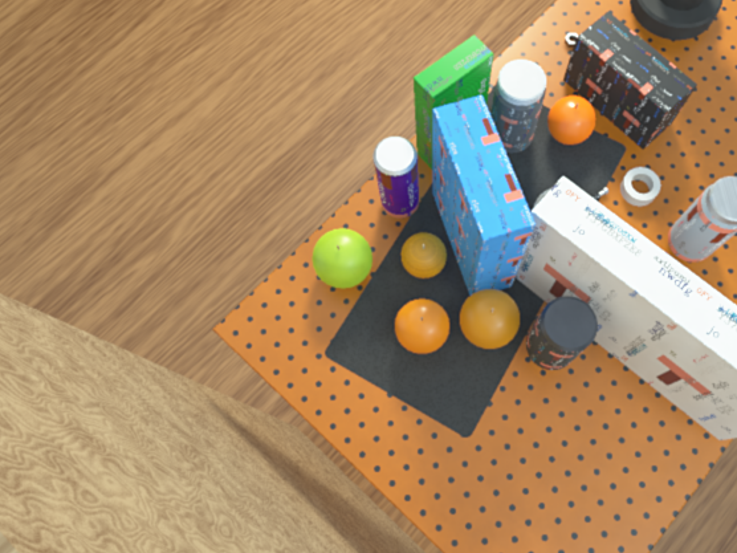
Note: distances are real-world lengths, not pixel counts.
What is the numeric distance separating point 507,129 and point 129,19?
1.683 meters

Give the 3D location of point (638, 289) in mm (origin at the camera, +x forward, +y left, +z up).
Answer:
(617, -274, -13)

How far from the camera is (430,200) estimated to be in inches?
35.10

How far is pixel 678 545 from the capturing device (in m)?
1.461

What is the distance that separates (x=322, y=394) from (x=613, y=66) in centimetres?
57.9

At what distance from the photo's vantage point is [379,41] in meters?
2.007

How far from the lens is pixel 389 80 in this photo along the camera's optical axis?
1.959 m

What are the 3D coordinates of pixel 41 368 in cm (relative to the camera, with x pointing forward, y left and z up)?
(46.8, 22.3, -6.4)

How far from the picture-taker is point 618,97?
85.5cm

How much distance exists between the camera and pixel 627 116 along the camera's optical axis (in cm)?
86.4

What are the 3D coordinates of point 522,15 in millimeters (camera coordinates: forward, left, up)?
(1994, -494, 832)

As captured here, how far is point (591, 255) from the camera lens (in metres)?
0.633

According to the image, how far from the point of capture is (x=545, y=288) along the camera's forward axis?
793mm

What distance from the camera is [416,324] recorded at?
0.772m

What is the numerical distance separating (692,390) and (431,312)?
0.321 metres

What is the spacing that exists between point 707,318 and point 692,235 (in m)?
0.203
